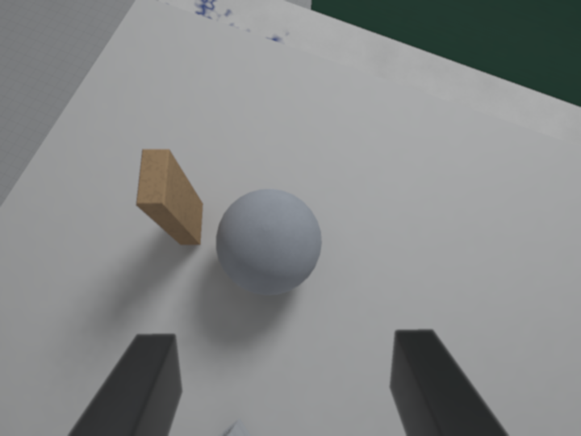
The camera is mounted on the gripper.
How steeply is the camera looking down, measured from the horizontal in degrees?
73°
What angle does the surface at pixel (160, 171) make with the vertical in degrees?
88°
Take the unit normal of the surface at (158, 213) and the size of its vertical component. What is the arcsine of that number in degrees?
0°
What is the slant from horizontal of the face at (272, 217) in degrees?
10°
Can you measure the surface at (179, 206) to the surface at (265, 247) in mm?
48 mm
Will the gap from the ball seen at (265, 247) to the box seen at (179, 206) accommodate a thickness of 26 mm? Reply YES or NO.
NO
